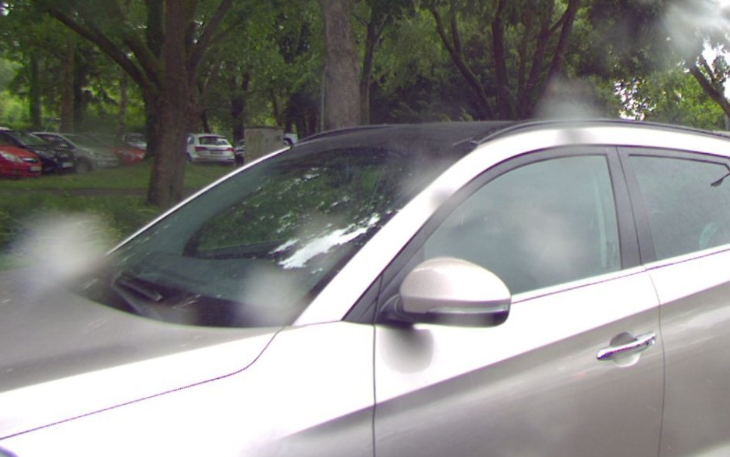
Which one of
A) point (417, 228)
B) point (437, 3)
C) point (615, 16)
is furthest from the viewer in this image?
point (615, 16)

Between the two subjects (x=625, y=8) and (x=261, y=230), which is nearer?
(x=261, y=230)

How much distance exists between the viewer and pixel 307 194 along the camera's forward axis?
126 inches

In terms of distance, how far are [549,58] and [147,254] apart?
21.7 m

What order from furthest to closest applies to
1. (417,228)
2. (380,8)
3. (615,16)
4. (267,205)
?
(380,8) → (615,16) → (417,228) → (267,205)

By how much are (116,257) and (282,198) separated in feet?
2.10

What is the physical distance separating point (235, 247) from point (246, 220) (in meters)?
0.20

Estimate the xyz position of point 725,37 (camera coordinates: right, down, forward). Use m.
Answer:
(9.65, -4.87, 19.42)

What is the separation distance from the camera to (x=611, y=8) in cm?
1299

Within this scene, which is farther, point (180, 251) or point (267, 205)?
point (267, 205)

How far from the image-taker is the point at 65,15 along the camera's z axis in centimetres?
1705

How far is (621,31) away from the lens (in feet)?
41.2

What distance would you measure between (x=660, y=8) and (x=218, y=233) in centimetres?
1093

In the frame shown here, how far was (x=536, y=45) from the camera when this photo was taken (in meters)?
21.8

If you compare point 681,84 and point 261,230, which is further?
point 681,84

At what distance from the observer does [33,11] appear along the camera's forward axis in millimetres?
16013

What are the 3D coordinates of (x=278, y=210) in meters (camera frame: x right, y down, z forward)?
(-0.34, -0.07, 3.27)

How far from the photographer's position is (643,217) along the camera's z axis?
2626mm

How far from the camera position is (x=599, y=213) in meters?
2.71

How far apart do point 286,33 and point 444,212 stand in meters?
53.4

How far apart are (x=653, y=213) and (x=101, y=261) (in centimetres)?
195

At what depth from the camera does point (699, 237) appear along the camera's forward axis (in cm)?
318

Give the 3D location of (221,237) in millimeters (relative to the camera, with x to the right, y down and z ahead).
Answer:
(-554, 28, 3170)
